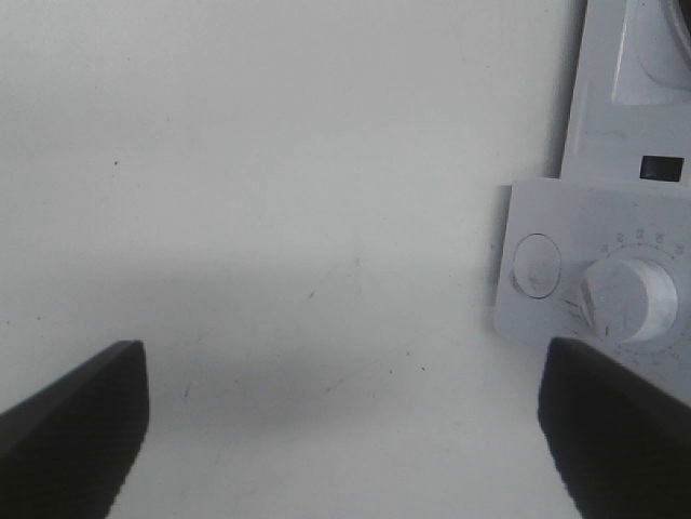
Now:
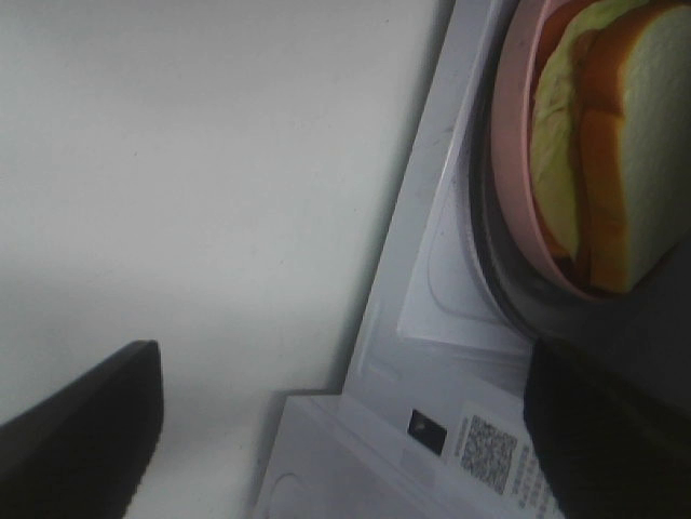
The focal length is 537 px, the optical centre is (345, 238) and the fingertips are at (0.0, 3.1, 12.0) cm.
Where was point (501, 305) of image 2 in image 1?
out of view
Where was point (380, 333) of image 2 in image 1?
[592, 110]
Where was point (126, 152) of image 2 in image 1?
out of view
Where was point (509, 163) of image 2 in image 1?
out of view
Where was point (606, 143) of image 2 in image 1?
out of view
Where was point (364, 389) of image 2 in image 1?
[585, 163]
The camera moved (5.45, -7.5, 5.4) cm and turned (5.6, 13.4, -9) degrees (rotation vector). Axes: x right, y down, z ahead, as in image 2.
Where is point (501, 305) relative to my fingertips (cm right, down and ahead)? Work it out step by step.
In image 1: out of view, so can't triangulate
Depth ≈ 30.7 cm
Right of the camera = (x − centre x) × depth / focal length = (501 − 345) × 30.7 / 537 = 8.9 cm
Down from the camera = (y − centre y) × depth / focal length = (305 − 238) × 30.7 / 537 = 3.8 cm
From the fingertips = (right, down, depth) − fingertips = (8.9, 3.8, 30.7) − (0.0, 3.1, 12.0) = (8.9, 0.7, 18.7) cm
Is that point where the fingertips would close? no
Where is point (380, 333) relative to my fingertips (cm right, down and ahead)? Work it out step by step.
In image 1: (592, 110)
Lens distortion: small
With the camera's turn undone = (592, 110) rotated by (-5.6, -13.4, 9) degrees = (461, 199)
Shift in y = 199 − 333 = -134 px
Pixels from centre = 199 − 238 = -39 px
Depth = (focal length × move down − pixels from centre × move ahead) / shift = (537 × (-7.5) − (-39) × 5.4) / (-134) = (-4027.5 − (-210.6)) / (-134) = -3816.9 / (-134) = 28.5 cm
Right of the camera = (x − centre x) × depth / focal length = (380 − 345) × 28.5 / 537 = 1.9 cm
Down from the camera = (y − centre y) × depth / focal length = (333 − 238) × 28.5 / 537 = 5.0 cm
From the fingertips = (right, down, depth) − fingertips = (1.9, 5.0, 28.5) − (0.0, 3.1, 12.0) = (1.9, 1.9, 16.5) cm
Is that point where the fingertips would close? no
